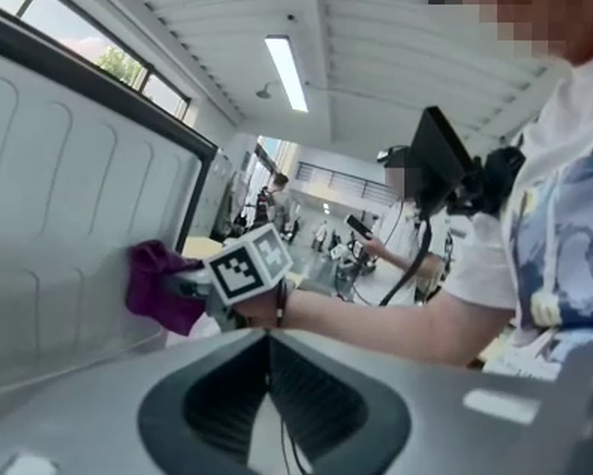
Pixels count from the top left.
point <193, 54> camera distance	2.2 m
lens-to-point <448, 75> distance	1.6 m
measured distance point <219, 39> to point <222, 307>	2.9 m
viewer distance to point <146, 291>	0.3 m
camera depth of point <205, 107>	3.0 m
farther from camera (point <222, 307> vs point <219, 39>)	Point <219, 39>
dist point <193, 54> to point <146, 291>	3.3 m
